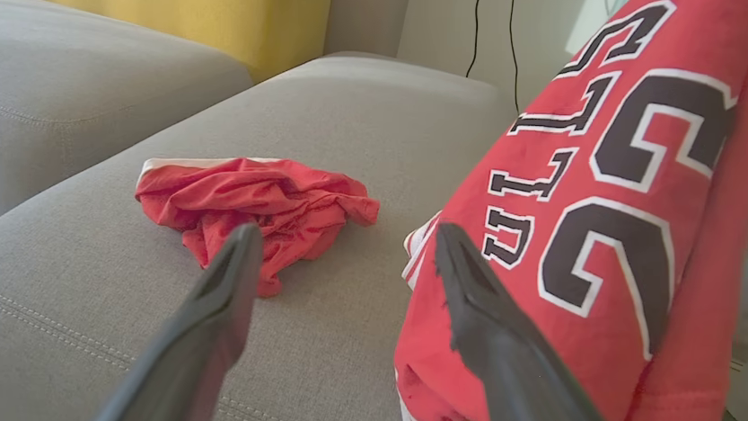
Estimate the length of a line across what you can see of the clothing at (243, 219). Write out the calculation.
Real size: about 18.0 cm
Edges: (137, 189), (330, 244)
Size in pixels = sqrt((330 - 137)^2 + (244 - 189)^2) = 201 px
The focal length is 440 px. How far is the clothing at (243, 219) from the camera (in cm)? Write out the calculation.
Depth = focal length * real size / size in pixels = 440 * 18.0 / 201 = 39.4 cm
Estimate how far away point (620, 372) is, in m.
0.137
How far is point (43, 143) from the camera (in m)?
0.648
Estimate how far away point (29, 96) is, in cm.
66.7
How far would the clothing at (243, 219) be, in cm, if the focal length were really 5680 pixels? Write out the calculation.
Depth = focal length * real size / size in pixels = 5680 * 18.0 / 201 = 508.7 cm
